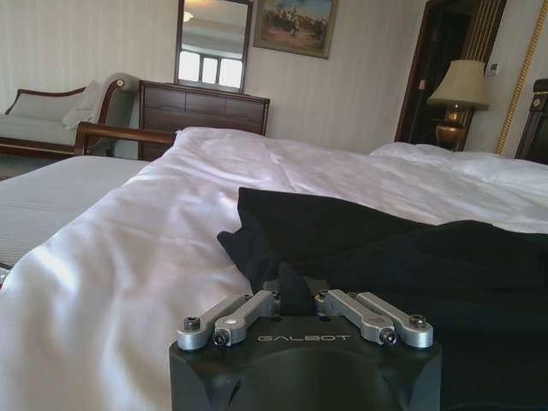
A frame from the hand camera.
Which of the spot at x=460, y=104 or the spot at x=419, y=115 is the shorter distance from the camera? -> The spot at x=460, y=104.
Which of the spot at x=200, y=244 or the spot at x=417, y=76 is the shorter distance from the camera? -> The spot at x=200, y=244.
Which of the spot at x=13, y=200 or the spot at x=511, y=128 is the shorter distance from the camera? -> The spot at x=13, y=200.
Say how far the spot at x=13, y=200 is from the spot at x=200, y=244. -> Roughly 0.77 meters.
